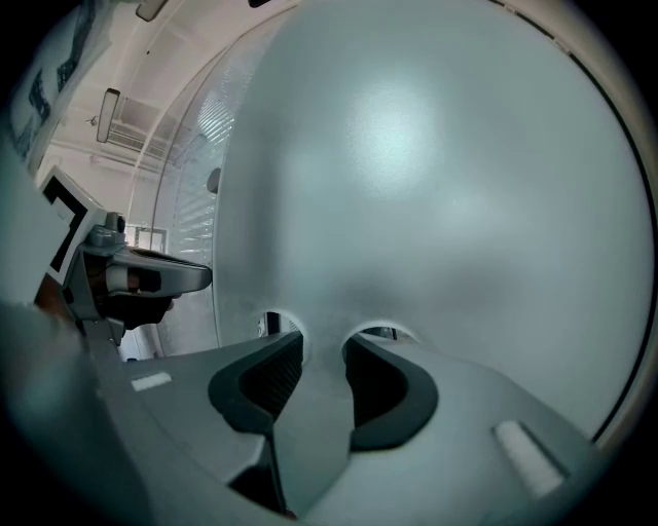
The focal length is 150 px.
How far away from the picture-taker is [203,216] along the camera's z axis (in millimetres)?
229

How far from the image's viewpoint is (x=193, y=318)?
0.23 metres
